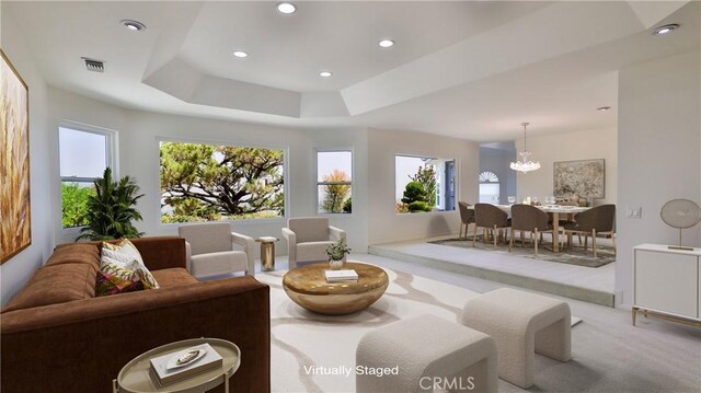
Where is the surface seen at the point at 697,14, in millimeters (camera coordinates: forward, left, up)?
(2471, -2498, 1310)

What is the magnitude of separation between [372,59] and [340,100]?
1492 millimetres

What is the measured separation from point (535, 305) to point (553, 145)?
21.8ft

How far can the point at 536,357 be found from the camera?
2559 millimetres

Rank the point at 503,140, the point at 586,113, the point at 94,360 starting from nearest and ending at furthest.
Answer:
the point at 94,360, the point at 586,113, the point at 503,140

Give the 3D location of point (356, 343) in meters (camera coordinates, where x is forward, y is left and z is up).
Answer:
(2.78, -0.05, -1.19)

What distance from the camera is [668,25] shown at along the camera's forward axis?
103 inches

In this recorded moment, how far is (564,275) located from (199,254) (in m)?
4.65

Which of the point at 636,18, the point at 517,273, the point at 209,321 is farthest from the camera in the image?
the point at 517,273

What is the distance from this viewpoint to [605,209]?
17.4ft

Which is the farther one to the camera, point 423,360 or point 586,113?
point 586,113

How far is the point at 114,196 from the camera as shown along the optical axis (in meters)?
4.17

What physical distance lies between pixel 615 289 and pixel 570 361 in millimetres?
1676

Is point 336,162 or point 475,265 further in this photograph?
point 336,162

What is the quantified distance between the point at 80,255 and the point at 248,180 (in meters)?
3.85

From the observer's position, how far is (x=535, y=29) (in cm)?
309

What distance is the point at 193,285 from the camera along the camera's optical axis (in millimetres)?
1811

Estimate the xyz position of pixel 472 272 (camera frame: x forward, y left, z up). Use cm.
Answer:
(482, -172, -106)

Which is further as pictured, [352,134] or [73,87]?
[352,134]

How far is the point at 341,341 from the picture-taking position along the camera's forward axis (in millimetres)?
2820

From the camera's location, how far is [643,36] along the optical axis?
2766 mm

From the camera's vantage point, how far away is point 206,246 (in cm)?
457

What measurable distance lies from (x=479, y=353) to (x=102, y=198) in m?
4.36
